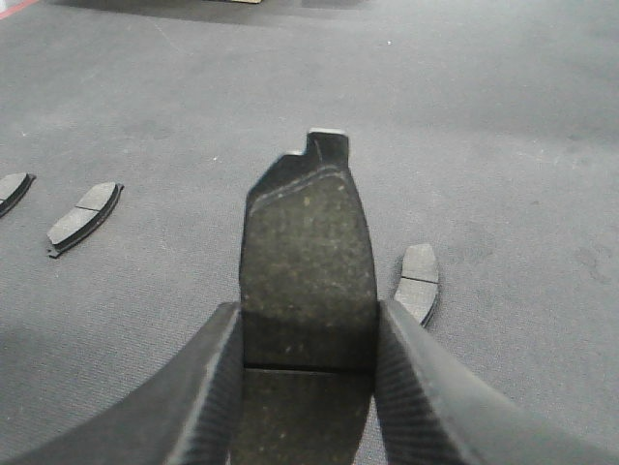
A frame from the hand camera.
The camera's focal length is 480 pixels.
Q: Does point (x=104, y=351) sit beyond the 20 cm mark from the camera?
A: yes
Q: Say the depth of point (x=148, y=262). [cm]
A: 47.7
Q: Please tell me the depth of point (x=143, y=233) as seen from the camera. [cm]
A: 50.6
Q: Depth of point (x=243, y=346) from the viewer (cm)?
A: 11.6
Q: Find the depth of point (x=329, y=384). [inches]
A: 4.7
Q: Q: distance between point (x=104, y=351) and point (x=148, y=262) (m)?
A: 0.100
